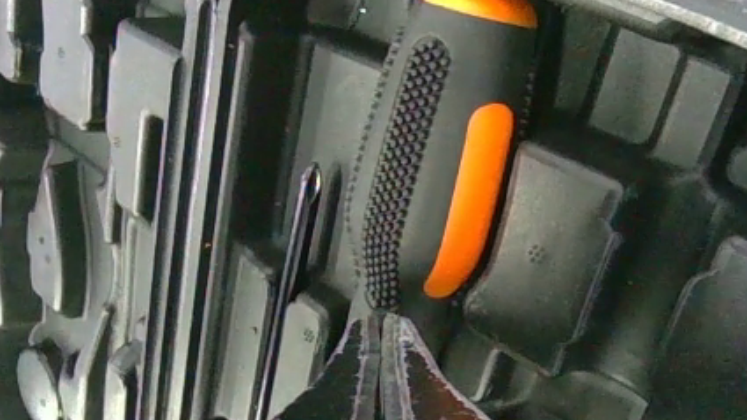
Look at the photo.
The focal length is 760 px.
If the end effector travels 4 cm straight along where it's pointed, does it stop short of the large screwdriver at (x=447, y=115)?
No.
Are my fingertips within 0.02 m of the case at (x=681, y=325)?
No.
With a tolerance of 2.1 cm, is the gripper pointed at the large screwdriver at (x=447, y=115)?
No.
